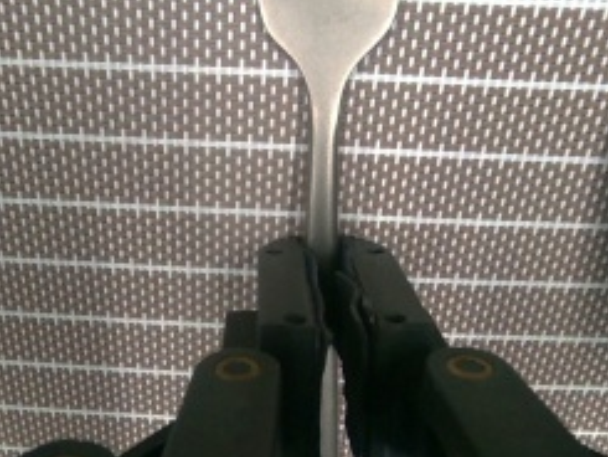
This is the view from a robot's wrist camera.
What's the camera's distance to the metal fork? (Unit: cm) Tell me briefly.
About 9.0cm.

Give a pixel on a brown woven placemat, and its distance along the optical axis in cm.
58,137, 9.7cm

